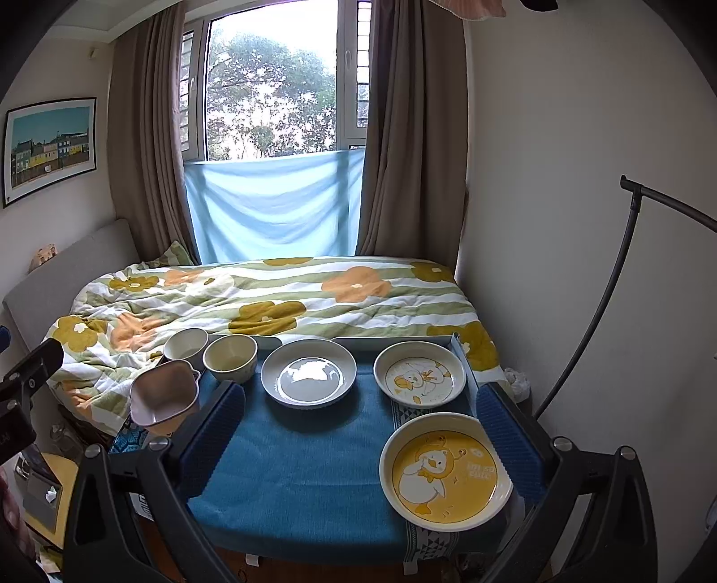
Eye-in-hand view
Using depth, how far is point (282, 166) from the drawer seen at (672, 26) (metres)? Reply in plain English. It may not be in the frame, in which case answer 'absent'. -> absent
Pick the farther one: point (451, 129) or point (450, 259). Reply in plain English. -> My answer is point (450, 259).
